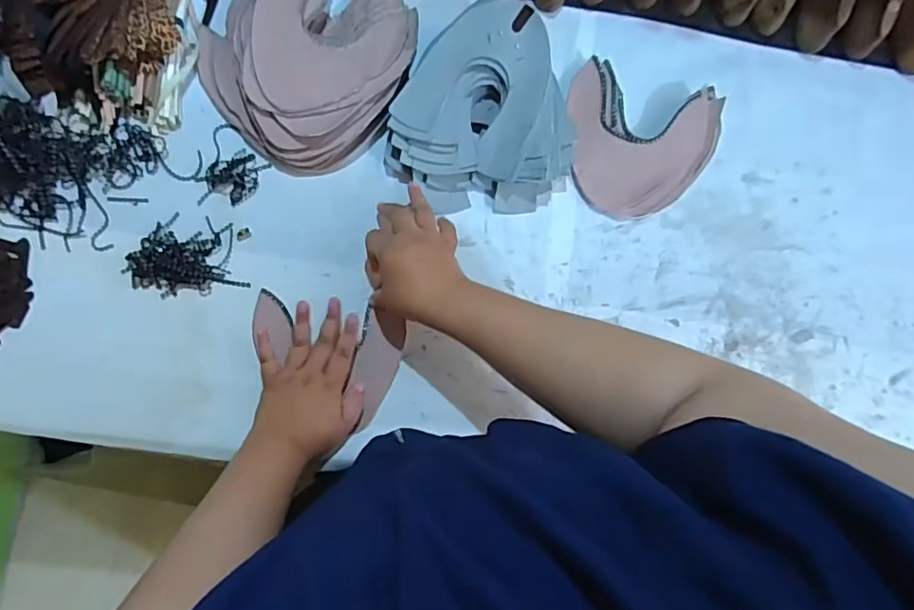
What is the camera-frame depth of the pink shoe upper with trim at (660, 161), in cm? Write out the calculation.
Opposite edges: (608, 61), (608, 217)
Physical size across the view ≈ 18.3 cm
Size in pixels = 217 - 61 = 156 px
Focal length ≈ 550 px
Distance from the camera = focal length · physical size / size in pixels = 550 · 18.3 / 156 = 64.5 cm
